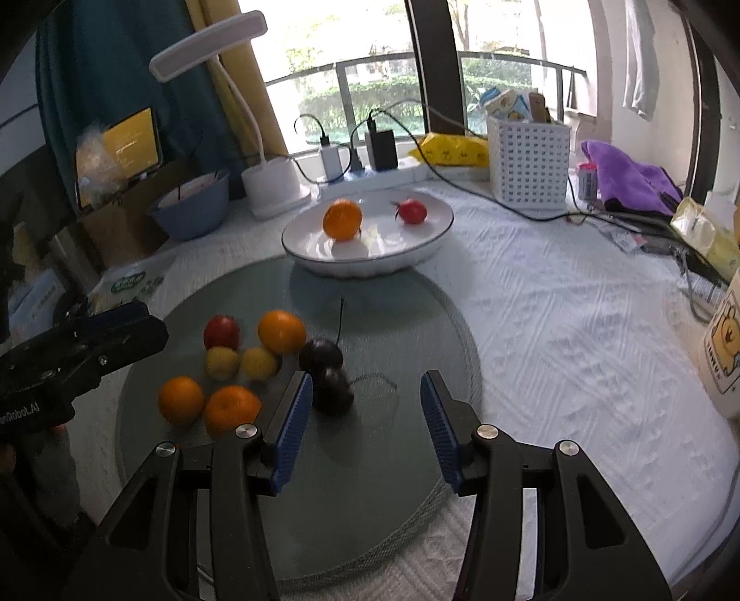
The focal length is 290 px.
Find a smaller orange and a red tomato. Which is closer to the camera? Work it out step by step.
Smaller orange: at (342, 217), depth ≈ 27.6 cm
Red tomato: at (222, 330), depth ≈ 20.1 cm
Comparison: 20.1 < 27.6
Answer: red tomato
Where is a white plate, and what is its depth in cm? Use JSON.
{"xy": [394, 236], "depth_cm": 29.2}
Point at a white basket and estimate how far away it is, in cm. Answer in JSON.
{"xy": [530, 155], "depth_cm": 26.0}
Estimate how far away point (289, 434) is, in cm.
8.3
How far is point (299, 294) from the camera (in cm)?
25.4
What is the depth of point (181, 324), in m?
0.252
